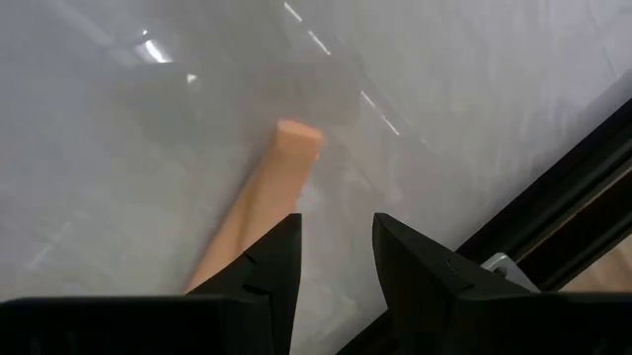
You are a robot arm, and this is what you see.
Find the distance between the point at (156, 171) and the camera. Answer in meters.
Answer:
It's about 0.148 meters away.
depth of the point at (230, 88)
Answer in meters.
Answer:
I'd estimate 0.140 meters.
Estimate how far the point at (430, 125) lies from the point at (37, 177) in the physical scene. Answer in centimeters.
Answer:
Roughly 18.4 centimeters in a straight line.
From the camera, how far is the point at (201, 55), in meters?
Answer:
Roughly 0.133 meters from the viewpoint.
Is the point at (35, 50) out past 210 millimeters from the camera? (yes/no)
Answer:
no
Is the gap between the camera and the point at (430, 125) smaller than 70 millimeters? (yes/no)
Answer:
no
